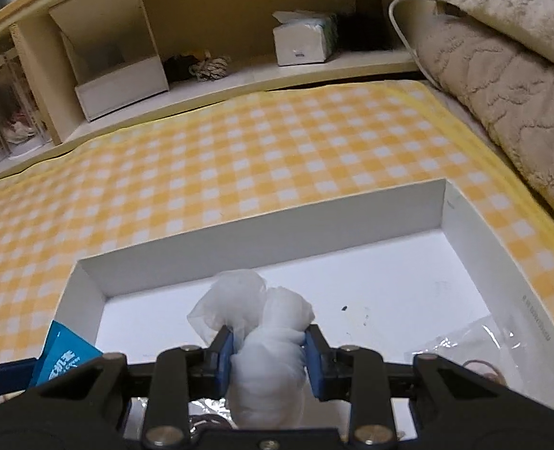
So how far away from us is the surface at (532, 371) in this picture, in mm?
~157 mm
please estimate depth for the box at (265, 229)
Report lengths in mm.
~269 mm
Which of the surface at (215, 379) and the surface at (495, 222) is at the greater distance from the camera?
the surface at (495, 222)
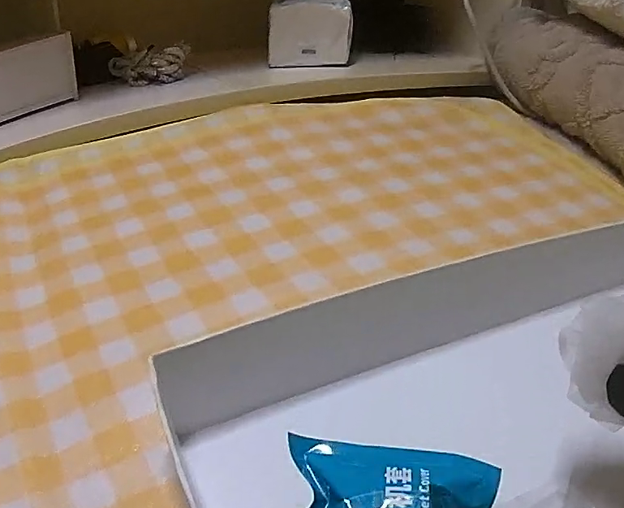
So how far away from us is the surface at (15, 236) in this picture, in mm?
~402 mm
please estimate depth for the white box at (399, 306)
Report lengths in mm.
~288 mm
Which of the surface at (510, 303) and the tissue pack at (310, 25) is at the greater distance from the camera?
the tissue pack at (310, 25)
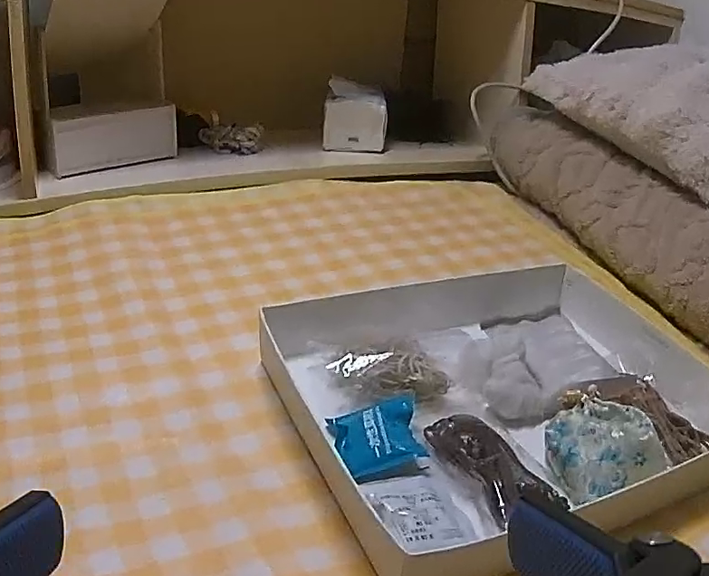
So how far away from us is the blue packet at (372, 433) in this picture, in mm?
~444 mm
please estimate depth for the shallow white box at (686, 477)
Report lengths in mm.
~398 mm
Which of the surface at (397, 454) and the surface at (194, 232) is at the greater distance from the camera?
the surface at (194, 232)
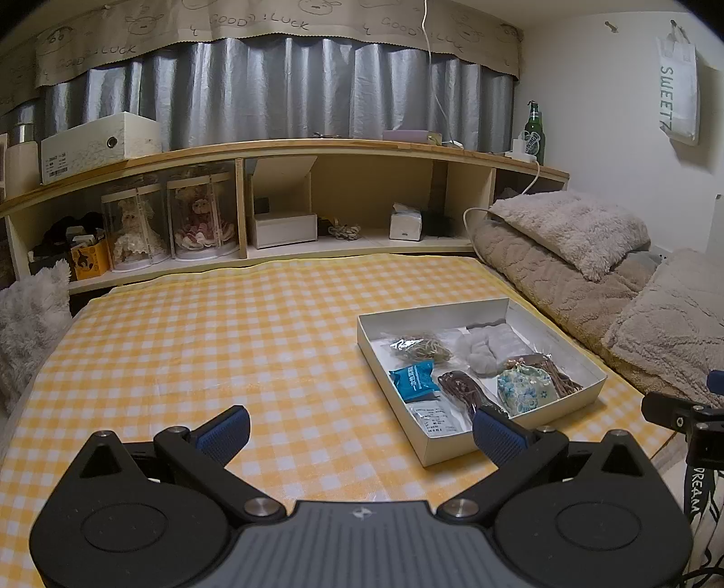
So how far away from us is the yellow checked cloth at (217, 344) in this picture, in mm?
~518 mm
please estimate depth for the surface at (219, 386)
Report lengths in mm.
~442 mm
Which of the surface at (372, 404) and the surface at (280, 70) is at the greater distance from the camera?
the surface at (280, 70)
